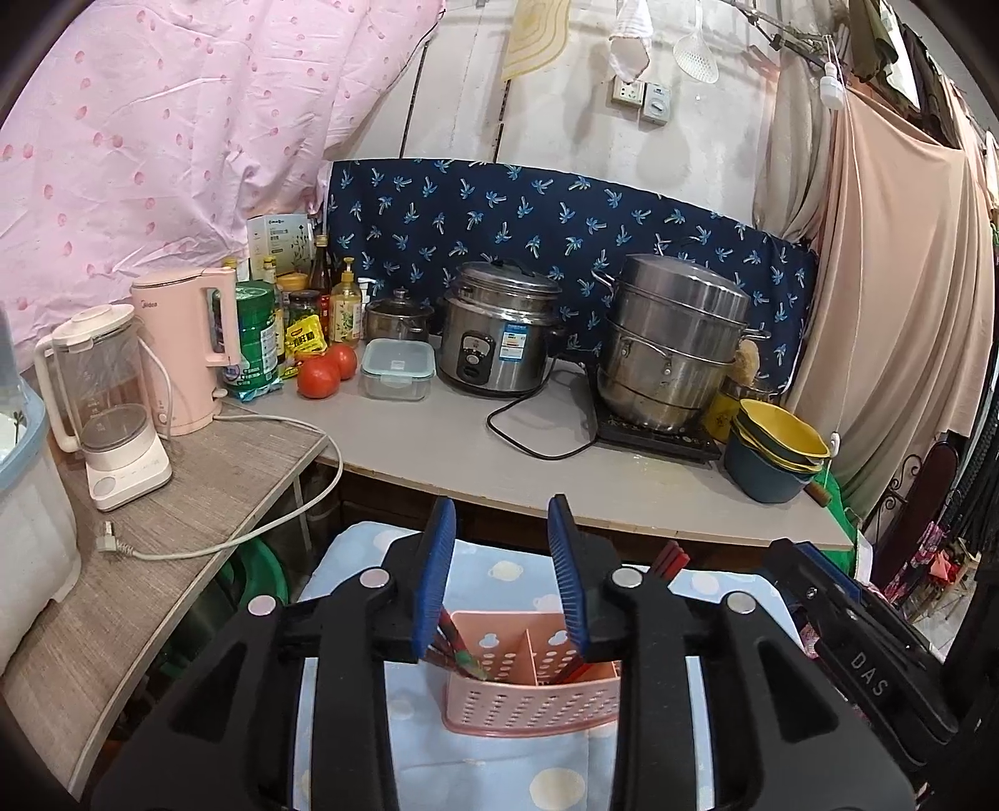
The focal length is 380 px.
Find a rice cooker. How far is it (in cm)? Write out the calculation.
Pixel: (501, 325)
Edges: (445, 322), (558, 334)
Span in the image = √((558 − 445)² + (334 − 322)²) = 114 px
Physical span ≈ 23.9 cm
Distance from the camera = focal length × physical span / span in the image = 380 × 23.9 / 114 = 79.7 cm
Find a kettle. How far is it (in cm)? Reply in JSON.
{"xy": [188, 356], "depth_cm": 42.9}
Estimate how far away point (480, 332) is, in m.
0.749
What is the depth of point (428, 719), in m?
0.268
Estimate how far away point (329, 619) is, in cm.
6.3
